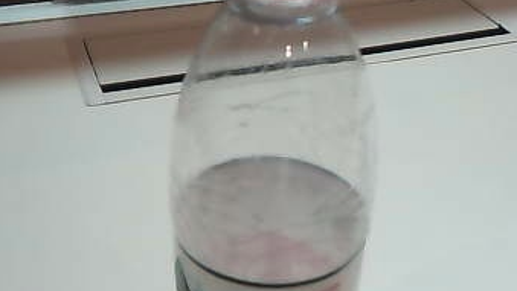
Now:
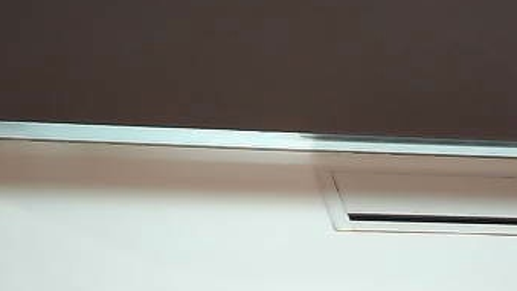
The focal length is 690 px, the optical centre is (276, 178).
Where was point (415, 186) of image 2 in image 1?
[170, 43]
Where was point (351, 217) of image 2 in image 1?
[103, 88]
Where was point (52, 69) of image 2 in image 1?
out of view
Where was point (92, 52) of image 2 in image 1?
out of view
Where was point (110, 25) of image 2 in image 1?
out of view
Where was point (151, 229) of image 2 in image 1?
out of view
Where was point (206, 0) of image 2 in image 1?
out of view
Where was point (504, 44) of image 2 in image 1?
out of view
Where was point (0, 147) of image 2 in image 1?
out of view
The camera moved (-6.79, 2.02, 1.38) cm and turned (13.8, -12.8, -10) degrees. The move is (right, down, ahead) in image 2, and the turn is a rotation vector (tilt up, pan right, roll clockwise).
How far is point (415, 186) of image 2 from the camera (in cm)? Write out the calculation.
In image 1: (170, 43)
Lens distortion: small
Corrected for the turn = (170, 43) rotated by (-13.8, 12.8, 10) degrees = (336, 209)
Disparity in x = 336 - 415 = -79 px
Pixels from centre = 336 - 276 = 60 px
Depth = (focal length × move right - pixels from centre × move ahead) / disparity = (690 × (-6.79) - 60 × 1.38) / (-79) = (-4685.1 - 82.8) / (-79) = -4767.9 / (-79) = 60.4 cm
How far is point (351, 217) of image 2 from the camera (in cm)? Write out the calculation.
In image 1: (103, 88)
Lens distortion: small
Corrected for the turn = (103, 88) rotated by (-13.8, 12.8, 10) degrees = (264, 241)
Disparity in x = 264 - 351 = -87 px
Pixels from centre = 264 - 276 = -12 px
Depth = (focal length × move right - pixels from centre × move ahead) / disparity = (690 × (-6.79) - (-12) × 1.38) / (-87) = (-4685.1 - (-16.56)) / (-87) = -4668.54 / (-87) = 53.7 cm
